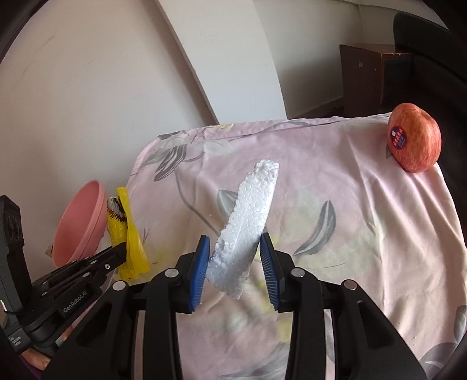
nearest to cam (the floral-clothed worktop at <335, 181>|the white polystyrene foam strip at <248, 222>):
the white polystyrene foam strip
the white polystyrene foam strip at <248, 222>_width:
1.0 in
